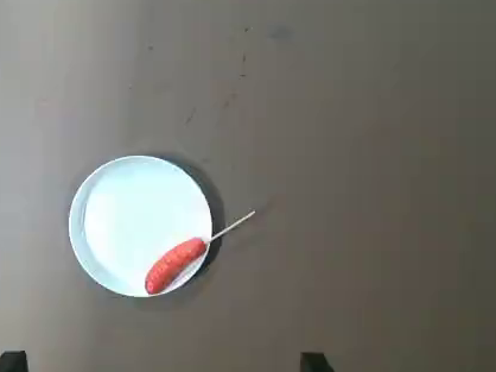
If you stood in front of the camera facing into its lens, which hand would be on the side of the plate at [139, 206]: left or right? Right
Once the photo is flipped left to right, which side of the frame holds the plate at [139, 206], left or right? Right
